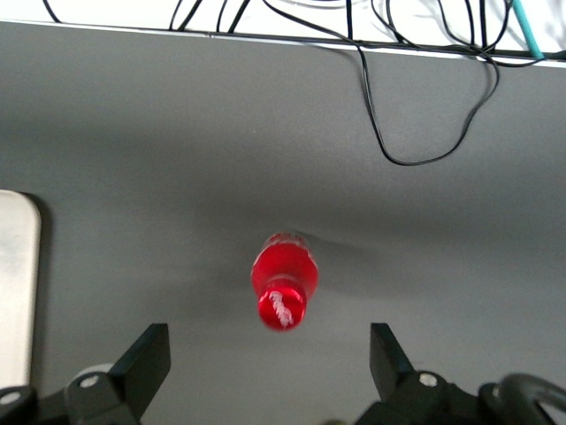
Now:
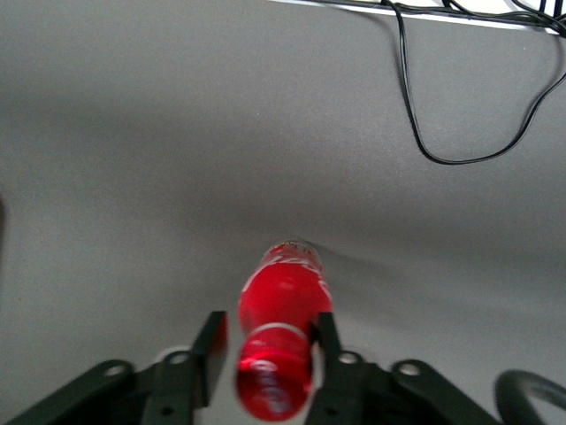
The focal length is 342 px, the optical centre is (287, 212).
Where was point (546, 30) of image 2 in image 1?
[476, 58]
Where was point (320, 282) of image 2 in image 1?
[309, 255]
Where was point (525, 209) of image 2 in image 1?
[468, 198]
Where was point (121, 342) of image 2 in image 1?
[151, 320]
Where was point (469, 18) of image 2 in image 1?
[417, 50]
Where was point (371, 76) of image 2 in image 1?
[343, 98]
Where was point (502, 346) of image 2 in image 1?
[456, 307]
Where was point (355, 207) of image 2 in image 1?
[334, 202]
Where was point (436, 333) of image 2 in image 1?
[404, 299]
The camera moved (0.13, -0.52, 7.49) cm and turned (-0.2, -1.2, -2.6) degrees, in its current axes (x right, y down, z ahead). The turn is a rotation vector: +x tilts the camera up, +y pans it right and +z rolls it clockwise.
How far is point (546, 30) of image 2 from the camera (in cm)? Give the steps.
Same point in image 1: (476, 58)
Lens distortion: small
Corrected for the turn = (476, 58) rotated by (0.2, 1.2, 2.6) degrees = (493, 64)
Disparity in x = 493 - 546 = -53 px
Pixels from centre = 493 - 287 = 206 px
Depth = (focal length · move right - pixels from centre · move ahead) / disparity = (342 · 0.13 - 206 · 7.49) / (-53) = (44.46 - 1542.94) / (-53) = -1498.48 / (-53) = 28.3 cm
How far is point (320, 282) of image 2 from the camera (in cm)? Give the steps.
Same point in image 1: (309, 255)
Lens distortion: small
Corrected for the turn = (309, 255) rotated by (0.2, 1.2, 2.6) degrees = (314, 255)
Disparity in y = 255 - 282 = -27 px
Pixels from centre = 255 - 212 = 43 px
Depth = (focal length · move down - pixels from centre · move ahead) / disparity = (342 · (-0.52) - 43 · 7.49) / (-27) = (-177.84 - 322.07) / (-27) = -499.91 / (-27) = 18.5 cm
